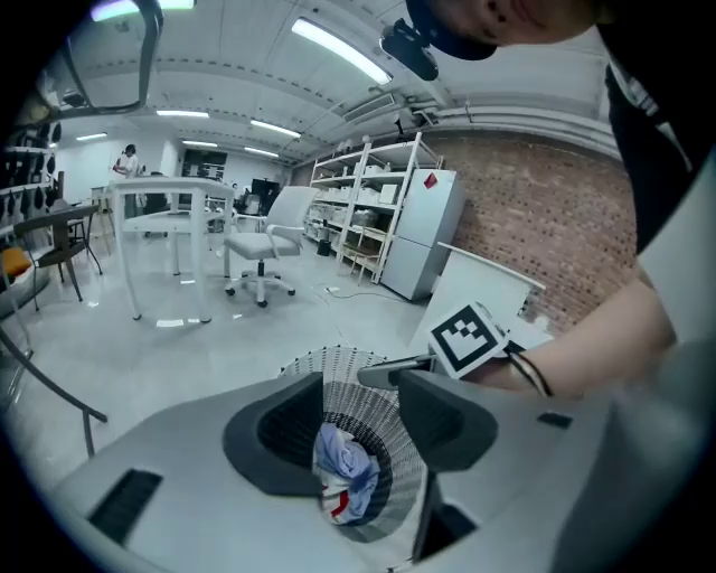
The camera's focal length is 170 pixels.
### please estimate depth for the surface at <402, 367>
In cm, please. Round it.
20

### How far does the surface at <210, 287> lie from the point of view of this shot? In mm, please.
1126

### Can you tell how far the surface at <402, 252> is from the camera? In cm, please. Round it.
197

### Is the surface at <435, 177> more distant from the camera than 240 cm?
no

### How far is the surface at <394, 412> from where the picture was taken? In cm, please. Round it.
42

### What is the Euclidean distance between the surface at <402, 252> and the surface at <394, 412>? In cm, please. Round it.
179

